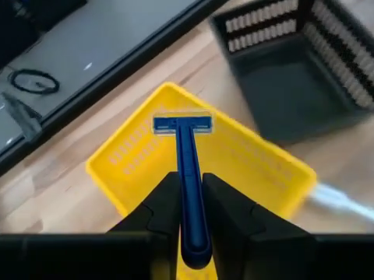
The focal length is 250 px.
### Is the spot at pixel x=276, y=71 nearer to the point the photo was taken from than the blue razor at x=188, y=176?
no

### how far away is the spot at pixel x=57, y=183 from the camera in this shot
11.4 inches

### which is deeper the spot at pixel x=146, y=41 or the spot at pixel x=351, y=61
the spot at pixel x=146, y=41

